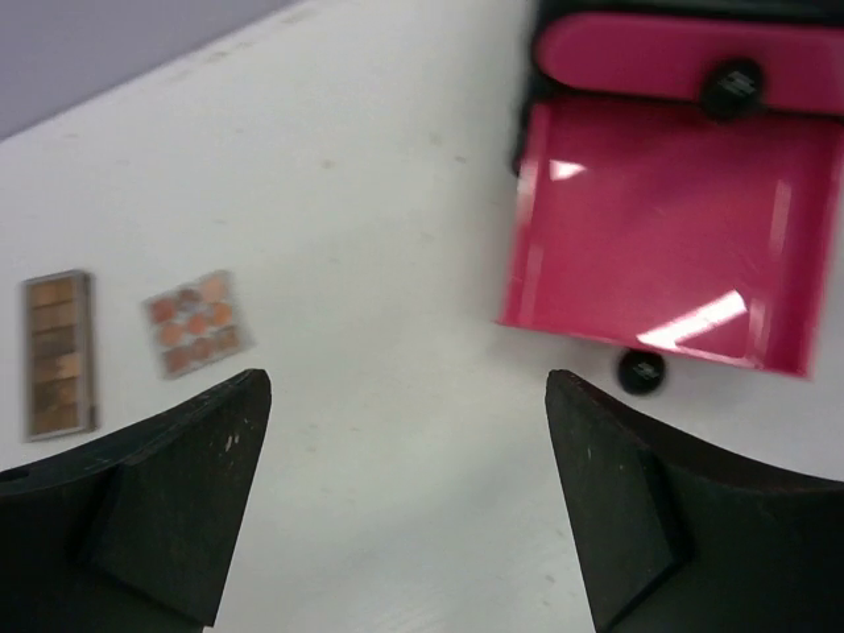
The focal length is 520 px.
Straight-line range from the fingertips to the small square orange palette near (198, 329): 29.7 centimetres.
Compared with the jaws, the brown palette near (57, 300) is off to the left.
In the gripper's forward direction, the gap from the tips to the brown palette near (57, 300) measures 18.8 centimetres.
